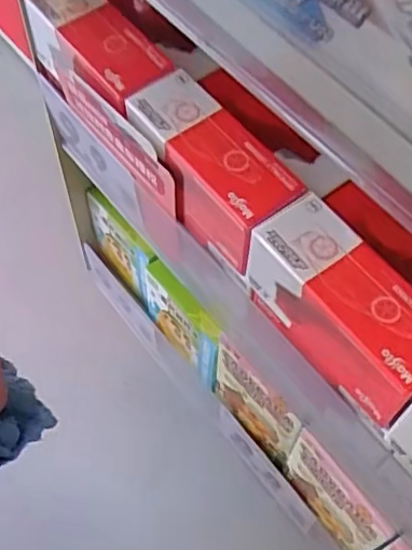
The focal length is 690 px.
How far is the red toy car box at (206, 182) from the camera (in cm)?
30.6
